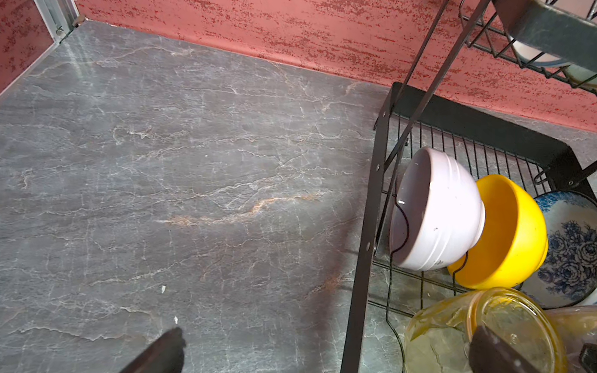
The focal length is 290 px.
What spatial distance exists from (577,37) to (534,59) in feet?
0.23

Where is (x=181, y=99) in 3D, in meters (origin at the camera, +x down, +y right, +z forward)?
(-0.111, -0.157, 0.410)

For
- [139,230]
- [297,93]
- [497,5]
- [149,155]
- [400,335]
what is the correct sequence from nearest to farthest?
[497,5] → [400,335] → [139,230] → [149,155] → [297,93]

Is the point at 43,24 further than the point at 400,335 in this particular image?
Yes

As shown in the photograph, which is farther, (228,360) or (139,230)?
(139,230)

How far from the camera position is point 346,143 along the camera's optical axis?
16.25 inches

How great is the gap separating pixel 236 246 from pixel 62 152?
0.694 feet

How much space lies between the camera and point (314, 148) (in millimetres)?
398

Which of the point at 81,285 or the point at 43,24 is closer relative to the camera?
the point at 81,285

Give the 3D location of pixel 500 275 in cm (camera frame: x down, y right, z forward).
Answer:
(7.2, 17.5, 23.6)

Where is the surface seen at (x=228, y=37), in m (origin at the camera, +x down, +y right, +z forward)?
(-0.240, -0.117, 0.506)

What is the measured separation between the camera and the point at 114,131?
0.36 m

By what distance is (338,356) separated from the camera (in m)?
0.26

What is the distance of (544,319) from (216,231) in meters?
0.28

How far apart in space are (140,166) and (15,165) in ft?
0.36

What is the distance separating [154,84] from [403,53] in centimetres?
40.1

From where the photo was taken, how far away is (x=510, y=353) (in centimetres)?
7.4

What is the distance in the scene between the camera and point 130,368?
0.266 ft

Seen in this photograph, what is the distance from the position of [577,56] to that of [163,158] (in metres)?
0.37

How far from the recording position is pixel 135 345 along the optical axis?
248 mm

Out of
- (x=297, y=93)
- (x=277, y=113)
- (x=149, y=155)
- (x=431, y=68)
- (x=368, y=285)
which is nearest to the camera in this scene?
(x=368, y=285)

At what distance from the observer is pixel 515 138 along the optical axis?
399mm

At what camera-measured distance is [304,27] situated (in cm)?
47.7
